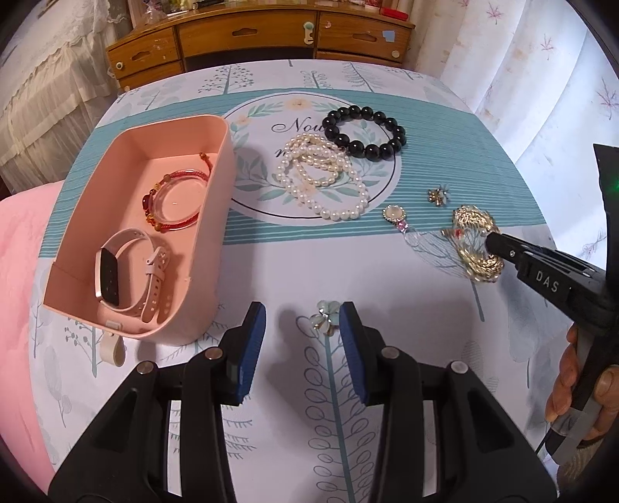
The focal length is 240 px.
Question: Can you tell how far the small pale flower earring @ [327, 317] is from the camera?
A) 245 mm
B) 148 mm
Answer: B)

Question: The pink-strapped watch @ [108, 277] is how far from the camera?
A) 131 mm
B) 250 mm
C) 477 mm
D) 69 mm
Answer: A)

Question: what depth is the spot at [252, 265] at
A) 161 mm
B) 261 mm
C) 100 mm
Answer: A)

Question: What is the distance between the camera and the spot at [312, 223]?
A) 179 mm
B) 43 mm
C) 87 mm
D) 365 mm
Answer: A)

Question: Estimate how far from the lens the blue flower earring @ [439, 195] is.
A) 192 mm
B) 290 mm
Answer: A)

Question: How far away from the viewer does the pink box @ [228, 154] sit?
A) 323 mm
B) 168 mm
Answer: B)

